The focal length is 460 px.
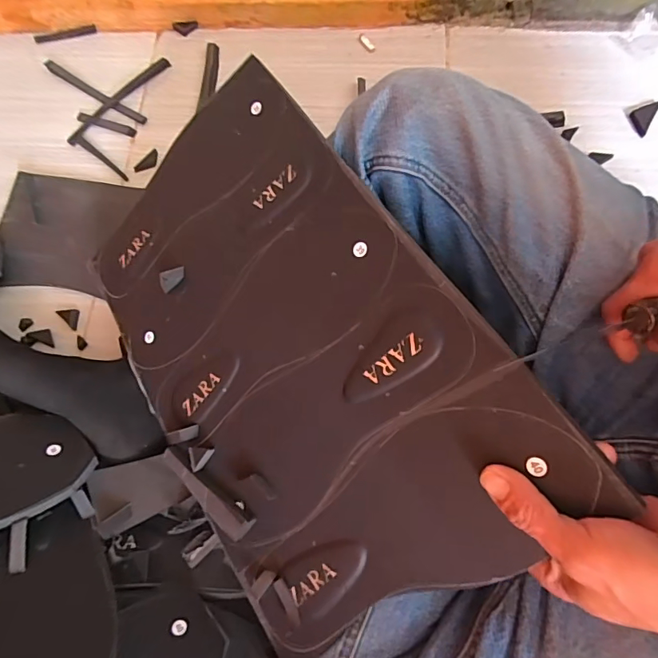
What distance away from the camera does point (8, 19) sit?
0.65 meters

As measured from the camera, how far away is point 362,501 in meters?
0.31

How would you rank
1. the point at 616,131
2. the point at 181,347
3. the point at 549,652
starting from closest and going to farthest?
the point at 549,652, the point at 181,347, the point at 616,131

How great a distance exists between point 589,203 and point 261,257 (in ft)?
0.83

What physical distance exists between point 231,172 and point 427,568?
1.115 ft

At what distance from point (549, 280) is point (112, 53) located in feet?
2.13

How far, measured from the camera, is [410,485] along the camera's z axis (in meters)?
0.30

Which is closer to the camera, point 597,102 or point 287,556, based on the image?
point 287,556

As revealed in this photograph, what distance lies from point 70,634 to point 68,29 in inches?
28.93

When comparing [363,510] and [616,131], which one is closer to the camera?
[363,510]

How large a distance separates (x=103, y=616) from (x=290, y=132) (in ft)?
1.31

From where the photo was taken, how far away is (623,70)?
0.59 m

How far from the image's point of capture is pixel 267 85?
394 mm

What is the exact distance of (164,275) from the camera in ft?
1.35

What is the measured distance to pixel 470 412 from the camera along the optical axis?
27.6 centimetres

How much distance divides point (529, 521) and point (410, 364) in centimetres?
10.9

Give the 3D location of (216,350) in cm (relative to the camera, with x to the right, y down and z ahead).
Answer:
(-9.4, 1.8, 38.6)

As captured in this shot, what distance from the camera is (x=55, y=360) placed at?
44.6 centimetres

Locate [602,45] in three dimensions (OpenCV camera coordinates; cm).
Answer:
(35.8, -37.2, 60.8)

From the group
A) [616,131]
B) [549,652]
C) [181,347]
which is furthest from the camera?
[616,131]

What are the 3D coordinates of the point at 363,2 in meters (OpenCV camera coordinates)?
(0.046, -0.429, 0.610)

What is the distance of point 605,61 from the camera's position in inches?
23.57

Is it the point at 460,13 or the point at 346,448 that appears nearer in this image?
the point at 346,448
